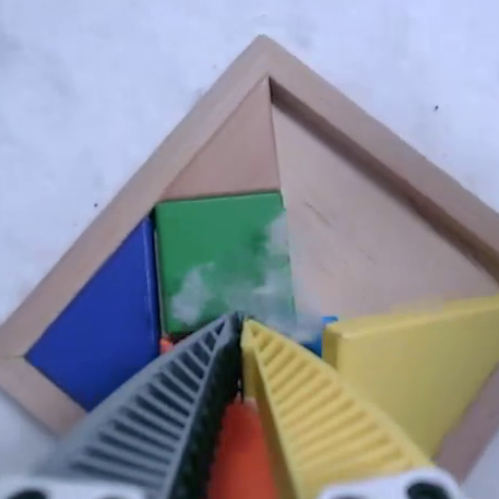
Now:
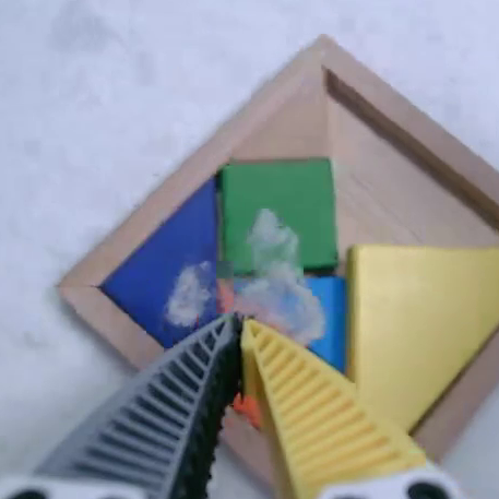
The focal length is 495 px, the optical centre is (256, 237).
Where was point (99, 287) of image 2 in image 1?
[25, 357]
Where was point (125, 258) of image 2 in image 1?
[48, 320]
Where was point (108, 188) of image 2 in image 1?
[28, 238]
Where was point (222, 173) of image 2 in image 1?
[155, 212]
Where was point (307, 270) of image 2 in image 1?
hidden
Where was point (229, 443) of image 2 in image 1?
out of view
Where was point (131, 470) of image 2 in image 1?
on the gripper
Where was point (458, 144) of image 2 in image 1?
[428, 168]
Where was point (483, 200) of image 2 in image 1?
[459, 230]
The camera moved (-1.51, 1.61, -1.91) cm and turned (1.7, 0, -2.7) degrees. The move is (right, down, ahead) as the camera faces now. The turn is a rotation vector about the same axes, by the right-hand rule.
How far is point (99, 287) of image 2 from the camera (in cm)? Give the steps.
Match in image 1: (25, 357)
Lens distortion: small
With the camera's turn undone = (25, 357) rotated by (-1.7, 0, 2.7) degrees = (18, 362)
Shift in x = 18 - 99 = -81 px
Pixels from centre = 18 - 256 = -238 px
Depth = (focal length * move right - pixels from centre * move ahead) / shift = (495 * (-1.51) - (-238) * (-1.91)) / (-81) = (-747.45 - 454.58) / (-81) = -1202.03 / (-81) = 14.8 cm
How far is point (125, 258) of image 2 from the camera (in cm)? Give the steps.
Match in image 1: (48, 320)
Lens distortion: small
With the camera's turn undone = (48, 320) rotated by (-1.7, 0, 2.7) degrees = (43, 325)
Shift in x = 43 - 125 = -82 px
Pixels from centre = 43 - 256 = -213 px
Depth = (focal length * move right - pixels from centre * move ahead) / shift = (495 * (-1.51) - (-213) * (-1.91)) / (-82) = (-747.45 - 406.83) / (-82) = -1154.28 / (-82) = 14.1 cm
